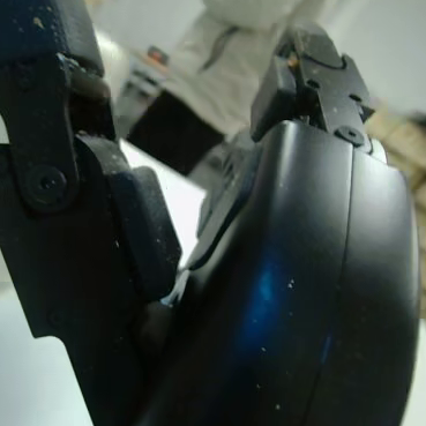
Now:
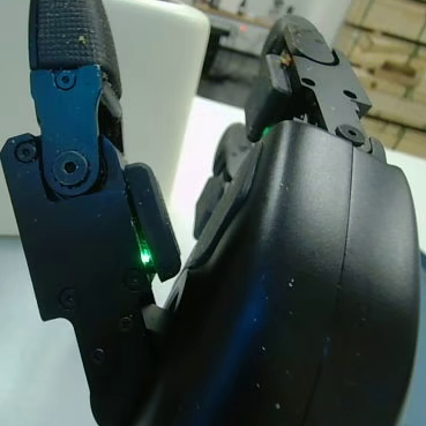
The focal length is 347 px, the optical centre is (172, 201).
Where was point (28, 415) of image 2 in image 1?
out of view
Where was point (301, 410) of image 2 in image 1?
on the gripper
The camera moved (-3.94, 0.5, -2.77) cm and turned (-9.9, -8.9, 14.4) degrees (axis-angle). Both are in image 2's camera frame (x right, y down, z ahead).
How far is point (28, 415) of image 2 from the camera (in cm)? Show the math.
In image 1: out of view, so can't triangulate
Depth by eye ≈ 16.7 cm
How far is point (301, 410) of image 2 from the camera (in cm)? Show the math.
In image 1: it moves with the camera, so can't triangulate
Depth by eye ≈ 4.9 cm
